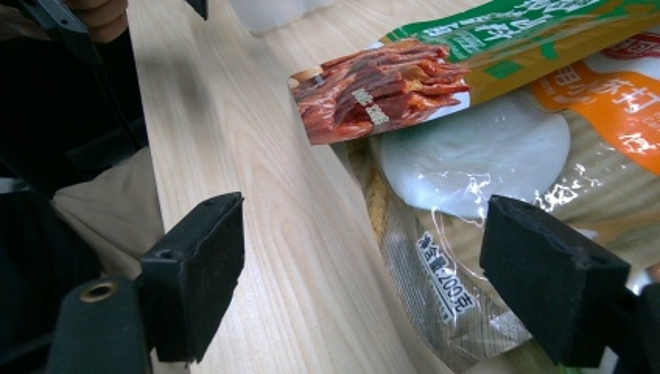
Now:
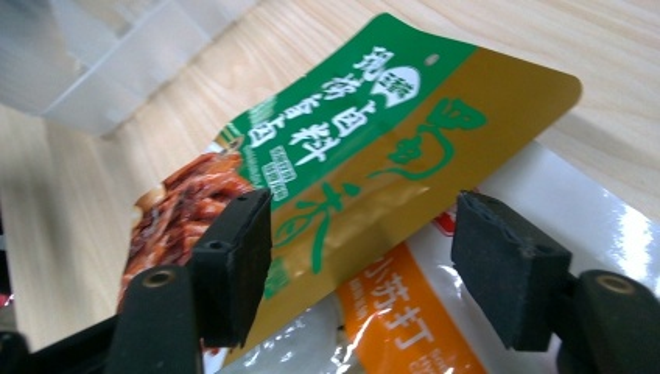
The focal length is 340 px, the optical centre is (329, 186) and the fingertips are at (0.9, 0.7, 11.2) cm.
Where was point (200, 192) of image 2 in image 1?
[385, 55]
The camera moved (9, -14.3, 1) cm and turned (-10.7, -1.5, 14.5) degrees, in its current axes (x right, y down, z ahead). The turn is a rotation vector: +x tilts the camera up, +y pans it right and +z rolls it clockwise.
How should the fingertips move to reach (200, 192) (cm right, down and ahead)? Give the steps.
In image 1: (385, 55)
Lens distortion: small
With the camera's turn undone = (385, 55) rotated by (10.7, 1.5, -14.5) degrees = (353, -37)
Shift in y = -37 - 192 = -229 px
Pixels from centre = -37 - 186 = -223 px
Depth = (focal length * move down - pixels from centre * move ahead) / shift = (340 * (-14.3) - (-223) * 1) / (-229) = (-4862 - (-223)) / (-229) = -4639 / (-229) = 20.3 cm
Right of the camera = (x - centre x) * depth / focal length = (200 - 329) * 20.3 / 340 = -7.7 cm
Down from the camera = (y - centre y) * depth / focal length = (192 - 186) * 20.3 / 340 = 0.4 cm
From the fingertips = (right, down, depth) - fingertips = (-7.7, 0.4, 20.3) - (0.9, 0.7, 11.2) = (-8.6, -0.3, 9.1) cm
Between the fingers? no
